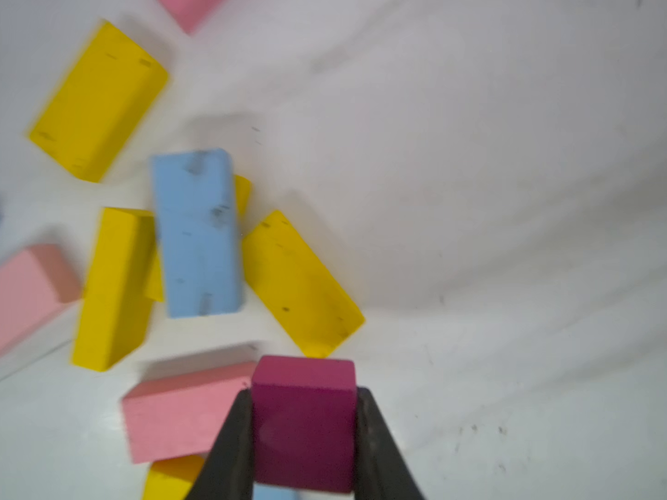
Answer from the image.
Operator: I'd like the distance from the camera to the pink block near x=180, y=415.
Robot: 0.135 m.
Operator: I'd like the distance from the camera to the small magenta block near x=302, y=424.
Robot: 0.078 m.
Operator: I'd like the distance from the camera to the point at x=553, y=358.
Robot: 0.163 m.
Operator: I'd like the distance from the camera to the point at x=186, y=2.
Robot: 0.124 m.
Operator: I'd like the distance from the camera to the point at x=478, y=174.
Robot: 0.154 m.
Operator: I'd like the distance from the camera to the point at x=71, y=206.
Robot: 0.138 m.
